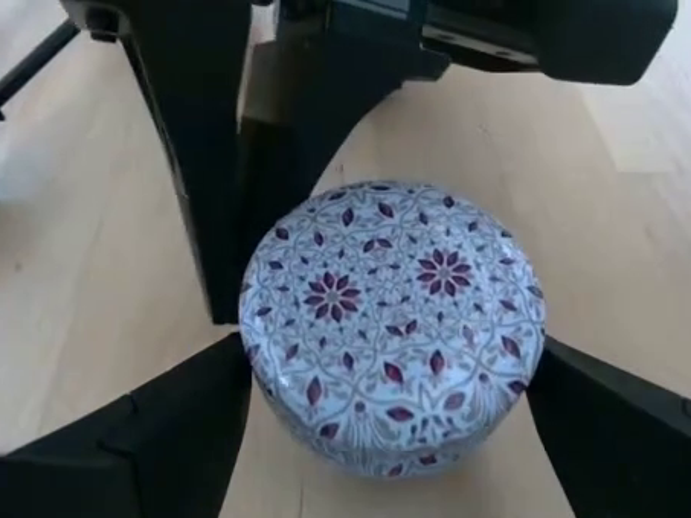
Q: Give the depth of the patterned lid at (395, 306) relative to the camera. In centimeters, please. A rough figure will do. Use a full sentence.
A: The estimated depth of the patterned lid at (395, 306) from the camera is 9 cm.
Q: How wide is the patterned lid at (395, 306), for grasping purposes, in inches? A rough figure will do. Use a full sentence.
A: From the image, the width of the patterned lid at (395, 306) is estimated at 2 in.
